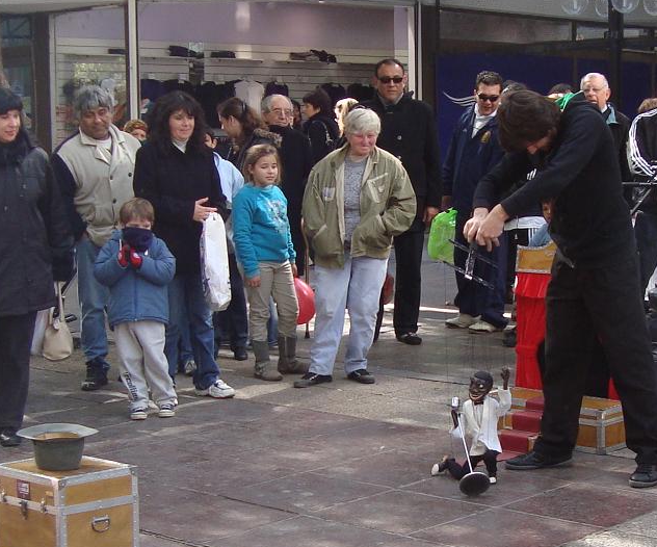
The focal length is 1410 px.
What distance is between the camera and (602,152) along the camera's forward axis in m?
6.63

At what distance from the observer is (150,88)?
1711cm

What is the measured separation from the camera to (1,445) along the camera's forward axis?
7.78 meters

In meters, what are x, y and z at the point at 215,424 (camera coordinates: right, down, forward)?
(-0.66, 0.88, 8.19)

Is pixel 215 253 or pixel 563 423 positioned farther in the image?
pixel 215 253

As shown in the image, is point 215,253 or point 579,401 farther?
point 215,253

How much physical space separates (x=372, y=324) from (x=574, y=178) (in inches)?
125

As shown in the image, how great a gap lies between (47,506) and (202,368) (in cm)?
361

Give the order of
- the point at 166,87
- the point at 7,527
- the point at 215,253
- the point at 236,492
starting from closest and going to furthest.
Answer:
the point at 7,527 → the point at 236,492 → the point at 215,253 → the point at 166,87

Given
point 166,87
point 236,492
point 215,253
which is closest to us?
point 236,492

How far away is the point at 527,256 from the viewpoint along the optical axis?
7751mm

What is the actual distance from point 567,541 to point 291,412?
116 inches

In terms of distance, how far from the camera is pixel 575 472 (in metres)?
6.96

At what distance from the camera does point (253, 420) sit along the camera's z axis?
8281 mm

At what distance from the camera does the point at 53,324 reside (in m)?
9.15

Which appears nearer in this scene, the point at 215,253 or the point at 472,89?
the point at 215,253

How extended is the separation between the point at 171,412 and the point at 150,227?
1120 millimetres

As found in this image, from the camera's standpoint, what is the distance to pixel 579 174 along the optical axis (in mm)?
6570

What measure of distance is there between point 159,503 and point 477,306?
5.12 metres

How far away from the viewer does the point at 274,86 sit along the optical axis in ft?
56.8

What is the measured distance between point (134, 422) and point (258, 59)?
10339 mm

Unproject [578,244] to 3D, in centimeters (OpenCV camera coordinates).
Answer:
(119, -14, 669)

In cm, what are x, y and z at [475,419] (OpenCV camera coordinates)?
(68, 68, 652)
